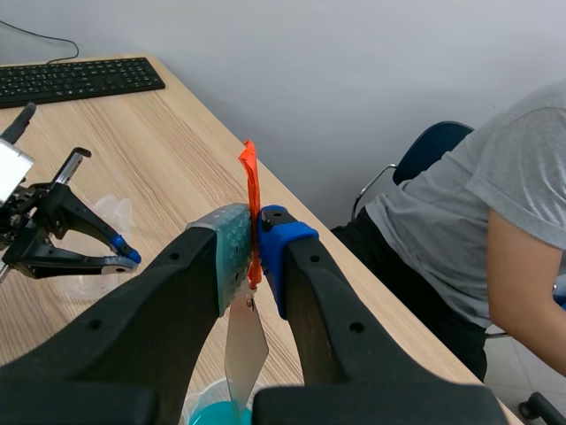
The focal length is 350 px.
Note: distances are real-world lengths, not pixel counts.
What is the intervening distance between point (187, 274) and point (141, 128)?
0.66 metres

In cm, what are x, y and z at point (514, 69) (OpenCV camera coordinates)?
(55.8, -34.9, 84.3)

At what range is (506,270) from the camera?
1.800 ft

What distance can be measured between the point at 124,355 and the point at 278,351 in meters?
0.41

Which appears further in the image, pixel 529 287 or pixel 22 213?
pixel 529 287

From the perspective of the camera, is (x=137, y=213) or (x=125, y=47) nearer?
(x=137, y=213)

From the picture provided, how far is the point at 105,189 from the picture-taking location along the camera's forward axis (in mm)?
548

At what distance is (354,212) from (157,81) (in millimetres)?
629

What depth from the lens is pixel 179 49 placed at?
84.5 centimetres

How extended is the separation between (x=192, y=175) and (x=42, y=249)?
364 millimetres

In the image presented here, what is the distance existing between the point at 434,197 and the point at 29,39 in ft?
3.39

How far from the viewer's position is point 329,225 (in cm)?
127.1

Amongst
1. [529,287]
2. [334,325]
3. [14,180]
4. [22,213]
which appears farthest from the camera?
[529,287]

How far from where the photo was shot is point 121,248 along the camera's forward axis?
296mm

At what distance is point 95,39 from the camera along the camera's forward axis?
834 mm

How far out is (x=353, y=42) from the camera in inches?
32.25

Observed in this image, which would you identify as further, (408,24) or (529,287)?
(408,24)

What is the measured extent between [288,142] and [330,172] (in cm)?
16.9

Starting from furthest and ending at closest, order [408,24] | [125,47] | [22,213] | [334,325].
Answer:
[125,47] → [408,24] → [22,213] → [334,325]

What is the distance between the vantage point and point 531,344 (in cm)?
53.7

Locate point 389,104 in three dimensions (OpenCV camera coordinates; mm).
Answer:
(271, -284, 927)

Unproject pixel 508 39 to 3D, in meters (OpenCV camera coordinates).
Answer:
(0.511, -0.398, 0.794)

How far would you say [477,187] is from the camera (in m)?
0.60
